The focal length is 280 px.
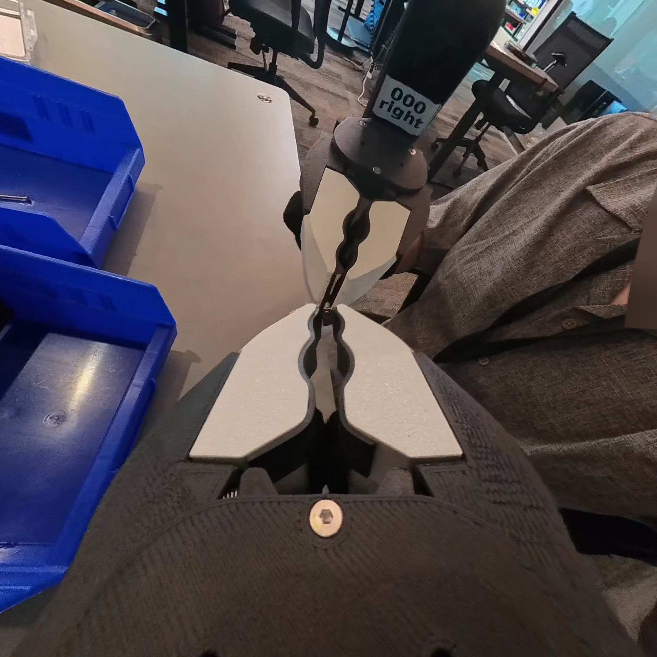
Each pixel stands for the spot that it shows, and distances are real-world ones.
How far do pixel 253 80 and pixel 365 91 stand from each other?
2737 millimetres

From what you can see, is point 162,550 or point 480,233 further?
point 480,233

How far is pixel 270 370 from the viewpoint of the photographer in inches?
3.44

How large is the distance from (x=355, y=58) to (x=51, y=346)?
4.133 meters

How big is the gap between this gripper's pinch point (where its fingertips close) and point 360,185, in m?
0.102

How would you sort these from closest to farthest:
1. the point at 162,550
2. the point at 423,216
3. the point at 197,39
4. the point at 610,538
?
the point at 162,550
the point at 423,216
the point at 610,538
the point at 197,39

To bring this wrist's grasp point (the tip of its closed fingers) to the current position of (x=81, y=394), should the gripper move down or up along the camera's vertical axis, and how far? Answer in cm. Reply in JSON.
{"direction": "down", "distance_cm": 7.5}

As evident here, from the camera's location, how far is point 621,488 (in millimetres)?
202

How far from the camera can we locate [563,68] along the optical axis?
2022 millimetres

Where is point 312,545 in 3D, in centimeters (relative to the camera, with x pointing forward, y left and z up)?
(4.6, 0.3, -3.6)

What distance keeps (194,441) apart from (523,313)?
0.323 meters

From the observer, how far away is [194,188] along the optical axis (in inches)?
17.59

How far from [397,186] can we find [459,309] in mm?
212

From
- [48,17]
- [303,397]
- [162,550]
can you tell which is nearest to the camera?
[162,550]

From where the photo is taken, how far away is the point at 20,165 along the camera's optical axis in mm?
357

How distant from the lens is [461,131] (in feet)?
6.540

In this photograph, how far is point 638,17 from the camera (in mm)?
2918

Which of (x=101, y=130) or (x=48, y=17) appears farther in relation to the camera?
(x=48, y=17)

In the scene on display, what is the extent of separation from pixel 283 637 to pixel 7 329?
0.393m

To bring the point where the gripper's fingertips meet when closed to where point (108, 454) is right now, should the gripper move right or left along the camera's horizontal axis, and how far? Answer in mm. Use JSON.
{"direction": "left", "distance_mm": 175}

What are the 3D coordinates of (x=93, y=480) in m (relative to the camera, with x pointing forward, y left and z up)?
(0.210, 0.179, -0.116)

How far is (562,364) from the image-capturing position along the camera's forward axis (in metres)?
0.257

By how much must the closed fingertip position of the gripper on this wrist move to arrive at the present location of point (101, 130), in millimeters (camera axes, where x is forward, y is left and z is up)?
(216, 296, 249)

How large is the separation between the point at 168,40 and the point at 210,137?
228.8 cm

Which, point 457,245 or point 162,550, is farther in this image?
point 457,245

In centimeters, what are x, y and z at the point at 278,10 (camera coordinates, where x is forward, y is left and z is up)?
(149.6, 27.2, 172.9)

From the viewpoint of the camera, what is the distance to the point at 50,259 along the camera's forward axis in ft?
0.734
